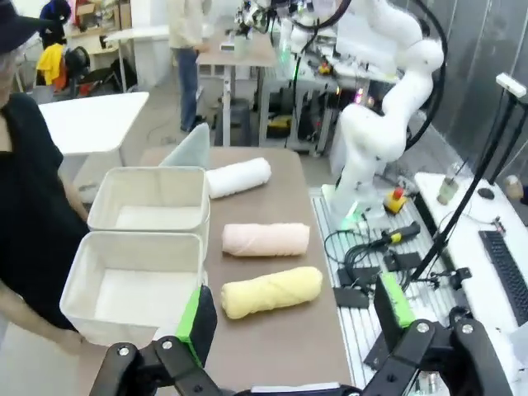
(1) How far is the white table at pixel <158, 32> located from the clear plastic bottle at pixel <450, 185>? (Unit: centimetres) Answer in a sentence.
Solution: The distance is about 354.8 centimeters.
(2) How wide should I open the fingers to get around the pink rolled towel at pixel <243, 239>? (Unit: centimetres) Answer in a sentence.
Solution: My estimate is 7.7 centimeters.
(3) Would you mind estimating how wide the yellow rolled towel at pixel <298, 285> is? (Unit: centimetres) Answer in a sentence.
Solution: That'd be about 7.5 centimeters.
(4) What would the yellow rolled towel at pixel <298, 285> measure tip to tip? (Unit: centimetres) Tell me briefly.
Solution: Estimated 22.3 centimeters.
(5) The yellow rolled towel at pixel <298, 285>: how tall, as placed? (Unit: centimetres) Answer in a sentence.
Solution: It's 7.6 centimeters tall.
